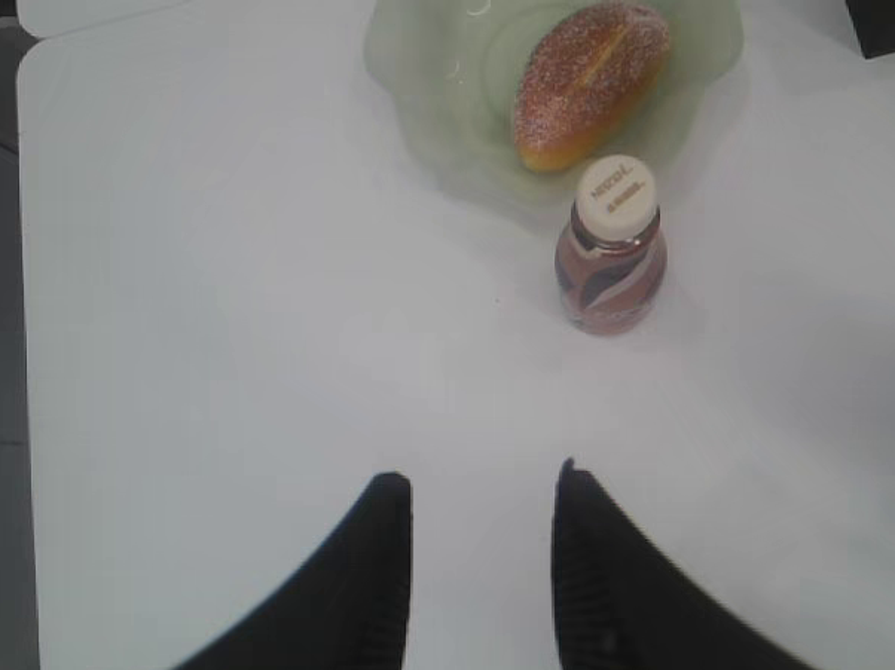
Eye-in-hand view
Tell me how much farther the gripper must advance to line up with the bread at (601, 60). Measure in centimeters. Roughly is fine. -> 33
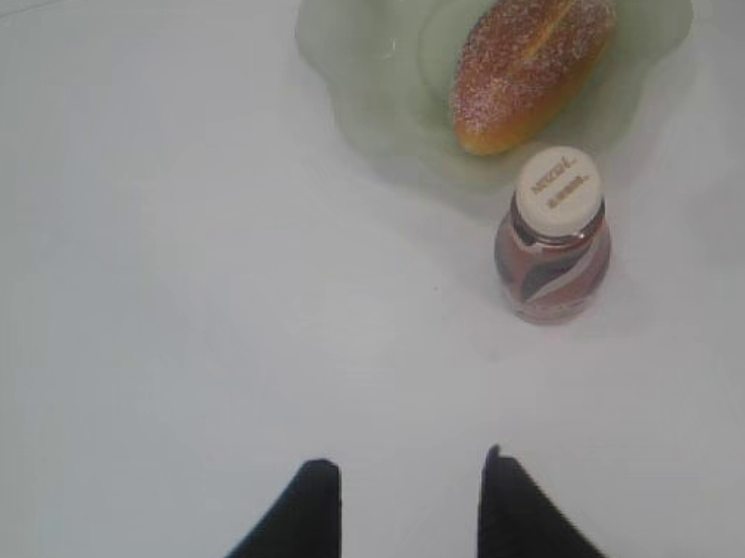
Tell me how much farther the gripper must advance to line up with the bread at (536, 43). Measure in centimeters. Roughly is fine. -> 31
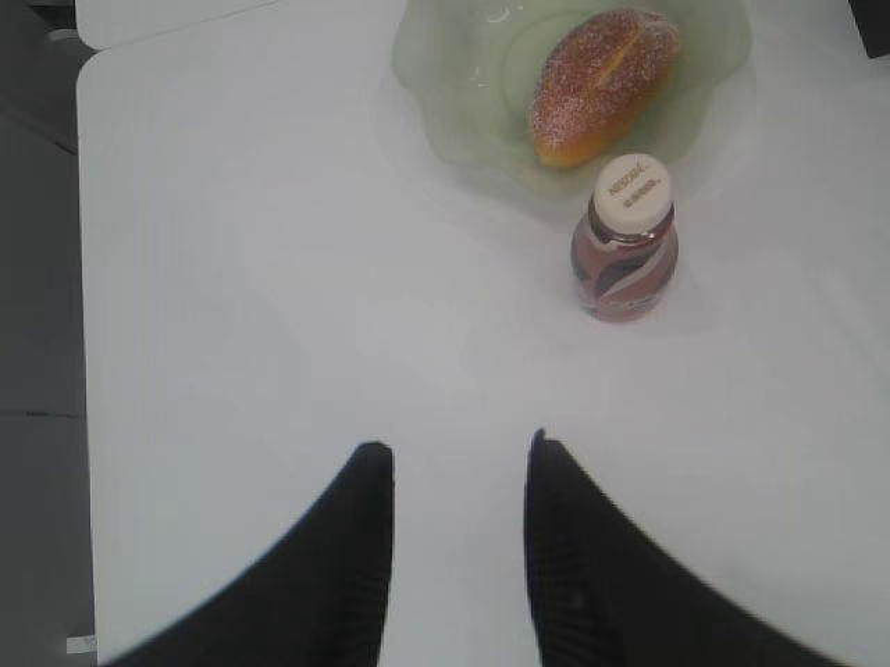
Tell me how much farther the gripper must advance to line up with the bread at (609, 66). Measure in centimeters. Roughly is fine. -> 33
